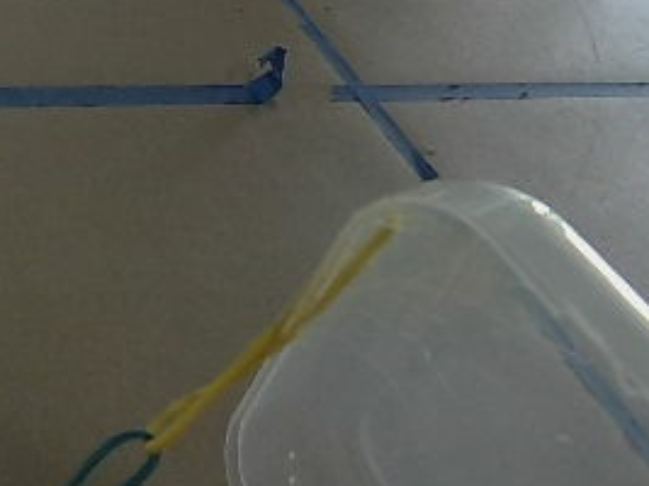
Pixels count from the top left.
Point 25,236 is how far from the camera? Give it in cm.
32.2 centimeters
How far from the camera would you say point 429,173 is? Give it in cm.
46.4 centimeters
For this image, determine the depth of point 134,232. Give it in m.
0.348 meters
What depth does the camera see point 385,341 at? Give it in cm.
21.4 centimeters
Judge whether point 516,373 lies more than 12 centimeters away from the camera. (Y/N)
Y
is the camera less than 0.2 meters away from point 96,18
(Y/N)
N
